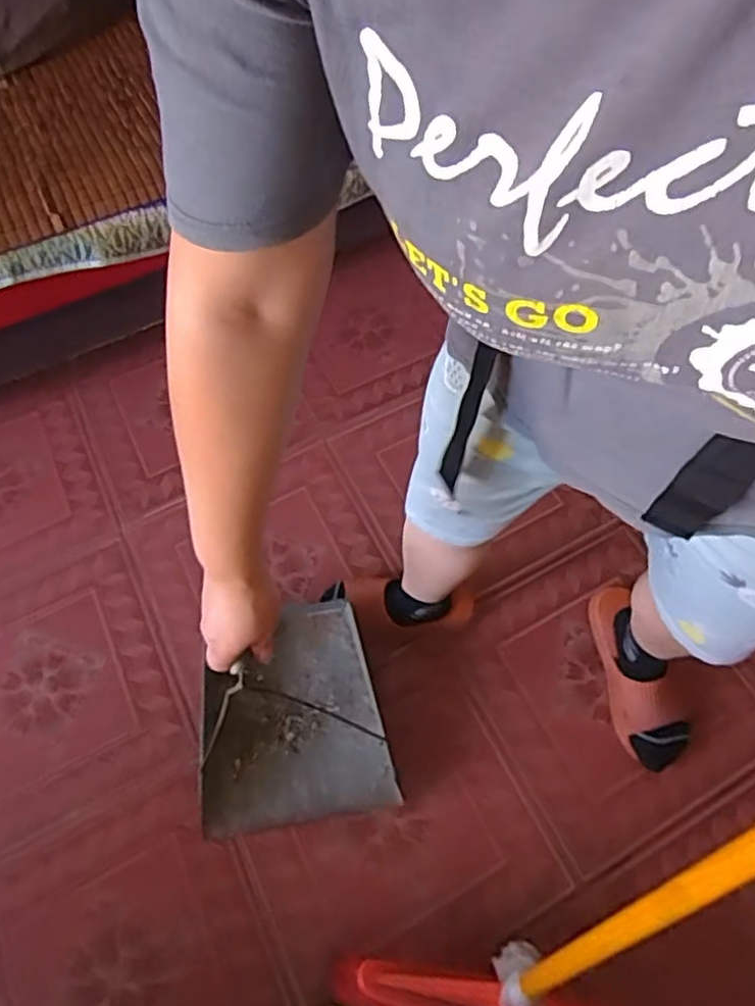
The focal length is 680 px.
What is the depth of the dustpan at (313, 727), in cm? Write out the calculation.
Edge pixels: (291, 602), (333, 815)
Physical span ≈ 31.3 cm
Apparent span = √((333 - 291)² + (815 - 602)²) = 217 px
Distance from the camera = focal length × physical span / apparent span = 680 × 31.3 / 217 = 98.1 cm
